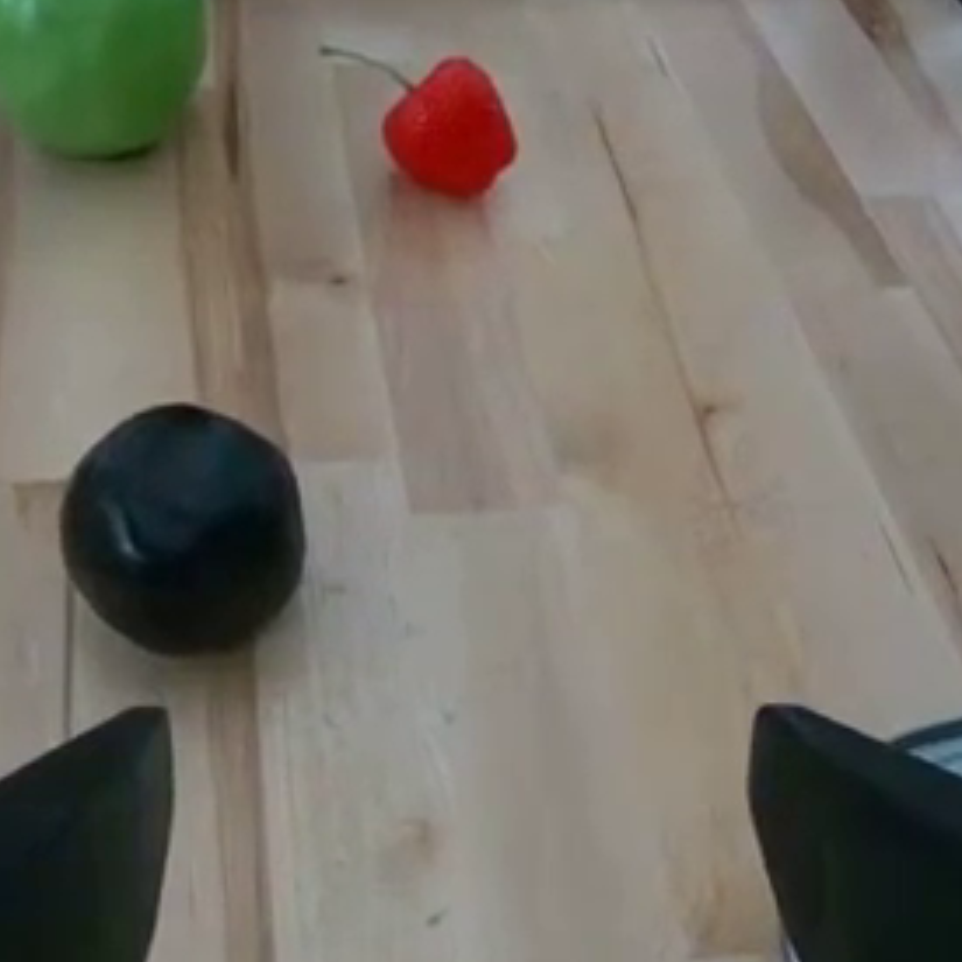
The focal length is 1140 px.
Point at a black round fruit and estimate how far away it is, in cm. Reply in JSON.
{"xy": [183, 522], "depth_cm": 24.5}
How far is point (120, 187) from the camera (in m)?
0.382
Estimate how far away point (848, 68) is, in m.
0.445
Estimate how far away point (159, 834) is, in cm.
10.1
